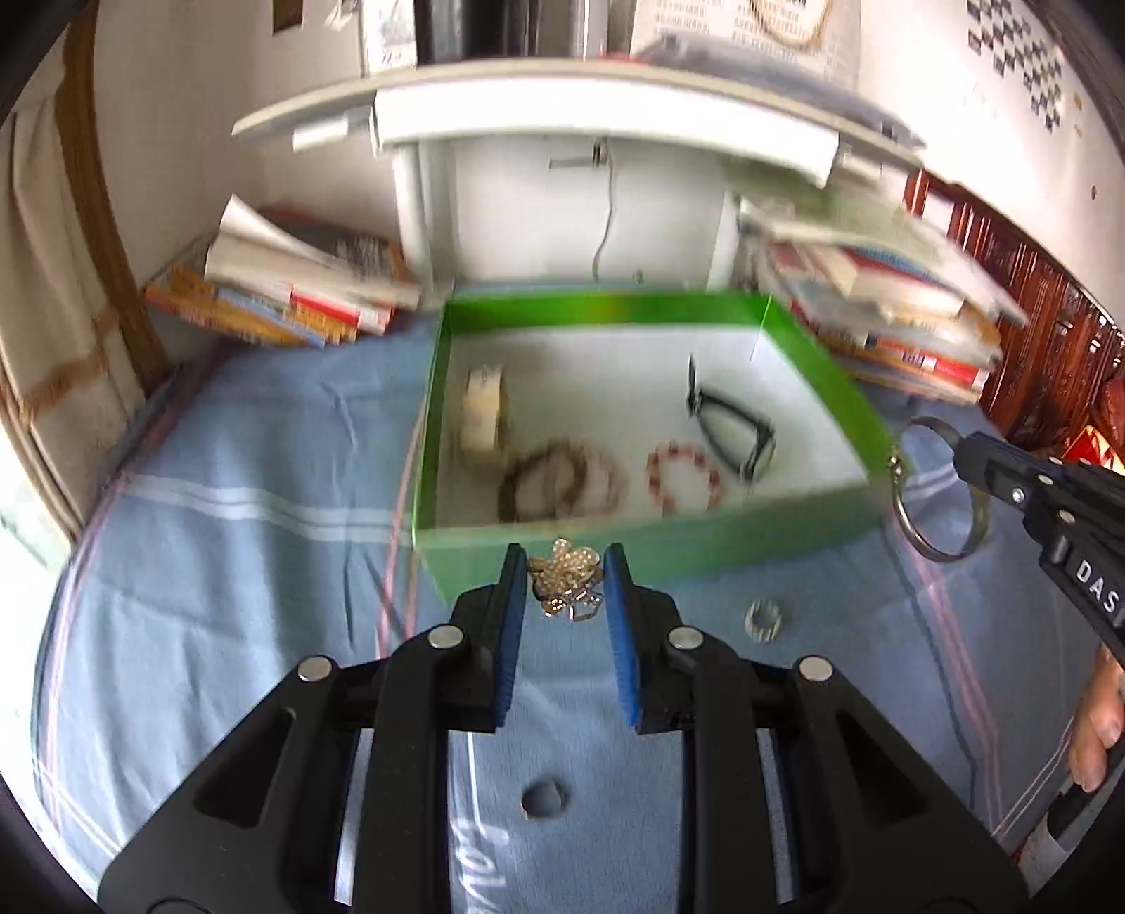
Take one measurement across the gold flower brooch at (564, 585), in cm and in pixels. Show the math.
Real span ≈ 2.2 cm
Edges: (563, 615), (566, 540)
Span in the image = √((566 − 563)² + (615 − 540)²) = 75 px
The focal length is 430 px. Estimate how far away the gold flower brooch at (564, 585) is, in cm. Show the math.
Depth = focal length × real span / span in the image = 430 × 2.2 / 75 = 12.6 cm
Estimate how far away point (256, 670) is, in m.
0.174
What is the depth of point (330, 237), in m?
0.382
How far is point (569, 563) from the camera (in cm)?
12.1
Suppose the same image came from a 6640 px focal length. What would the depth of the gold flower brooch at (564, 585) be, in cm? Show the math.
Depth = focal length × real span / span in the image = 6640 × 2.2 / 75 = 194.8 cm
